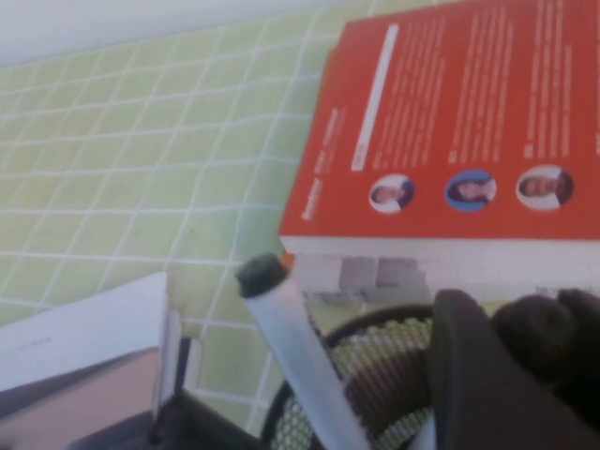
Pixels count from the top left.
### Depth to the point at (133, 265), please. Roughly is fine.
0.39 meters

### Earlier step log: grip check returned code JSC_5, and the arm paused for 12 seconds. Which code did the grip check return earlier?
Code JSC_5

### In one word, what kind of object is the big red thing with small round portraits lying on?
Tablecloth

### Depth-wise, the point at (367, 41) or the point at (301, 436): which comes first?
The point at (301, 436)

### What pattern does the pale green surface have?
It has a grid of whitish lines forming squares.

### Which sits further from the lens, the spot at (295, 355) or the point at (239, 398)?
The point at (239, 398)

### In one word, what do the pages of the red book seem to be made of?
Paper

